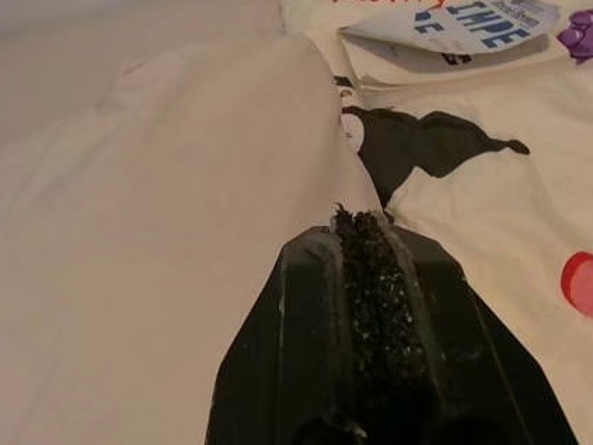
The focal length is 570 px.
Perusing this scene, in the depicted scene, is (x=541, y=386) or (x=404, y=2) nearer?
(x=541, y=386)

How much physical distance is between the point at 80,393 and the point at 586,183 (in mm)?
367

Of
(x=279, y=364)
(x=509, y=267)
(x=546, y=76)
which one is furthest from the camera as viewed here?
(x=546, y=76)

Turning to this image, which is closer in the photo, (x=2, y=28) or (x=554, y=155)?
(x=554, y=155)

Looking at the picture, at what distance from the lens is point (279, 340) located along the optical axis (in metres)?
0.07

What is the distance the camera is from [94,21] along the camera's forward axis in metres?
0.84

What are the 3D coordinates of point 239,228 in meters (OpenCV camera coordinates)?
(-0.030, 0.003, 0.299)

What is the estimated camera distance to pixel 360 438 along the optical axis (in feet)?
0.20

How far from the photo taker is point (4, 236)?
1.032 feet

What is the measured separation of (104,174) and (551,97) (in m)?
0.38

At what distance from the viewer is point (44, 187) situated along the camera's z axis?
1.125 feet

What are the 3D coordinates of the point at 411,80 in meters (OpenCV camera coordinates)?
(0.110, -0.135, 0.538)

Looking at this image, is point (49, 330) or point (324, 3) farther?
point (324, 3)

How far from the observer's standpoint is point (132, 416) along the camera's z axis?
234 mm

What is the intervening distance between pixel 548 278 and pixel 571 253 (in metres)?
0.03

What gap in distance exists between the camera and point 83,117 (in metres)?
0.42

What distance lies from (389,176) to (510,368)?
0.40 meters

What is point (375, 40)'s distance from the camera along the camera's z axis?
586 millimetres

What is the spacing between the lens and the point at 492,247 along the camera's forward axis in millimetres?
391

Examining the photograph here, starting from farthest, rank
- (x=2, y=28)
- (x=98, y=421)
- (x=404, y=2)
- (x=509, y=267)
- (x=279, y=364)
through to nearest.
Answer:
(x=2, y=28)
(x=404, y=2)
(x=509, y=267)
(x=98, y=421)
(x=279, y=364)

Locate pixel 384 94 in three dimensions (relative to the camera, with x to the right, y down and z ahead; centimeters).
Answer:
(8.4, -12.1, 53.3)

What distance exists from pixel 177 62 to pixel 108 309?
22.3 centimetres

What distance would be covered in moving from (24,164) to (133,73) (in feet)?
0.35
